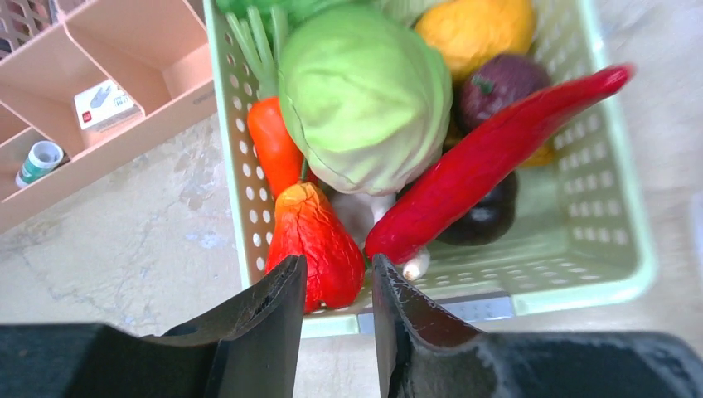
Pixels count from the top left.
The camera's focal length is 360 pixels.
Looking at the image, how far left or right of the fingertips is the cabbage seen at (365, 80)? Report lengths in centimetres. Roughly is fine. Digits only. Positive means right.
+1
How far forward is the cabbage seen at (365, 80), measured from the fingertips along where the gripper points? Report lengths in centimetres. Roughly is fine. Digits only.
6
